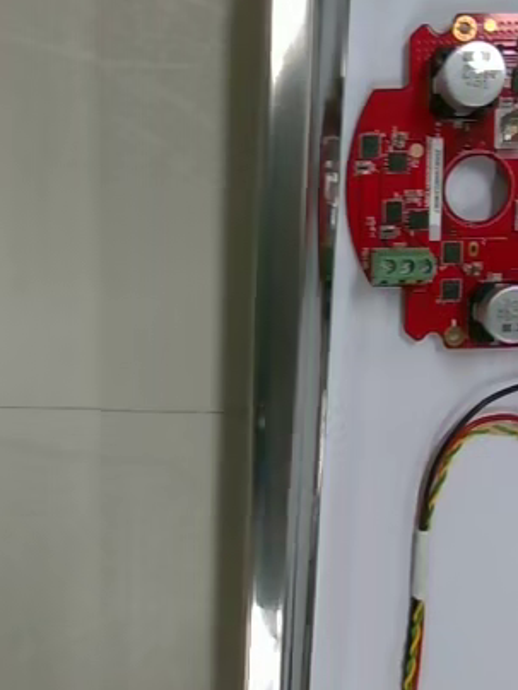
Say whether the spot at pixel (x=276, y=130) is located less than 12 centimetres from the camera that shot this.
No
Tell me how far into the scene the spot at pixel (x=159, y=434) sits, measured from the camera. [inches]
7.8 inches
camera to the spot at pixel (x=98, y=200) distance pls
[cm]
18.7 centimetres
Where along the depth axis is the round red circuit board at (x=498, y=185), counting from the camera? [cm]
20.4 centimetres
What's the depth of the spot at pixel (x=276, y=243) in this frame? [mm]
190 millimetres
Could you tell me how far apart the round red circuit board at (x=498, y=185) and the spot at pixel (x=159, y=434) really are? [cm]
12.5 centimetres
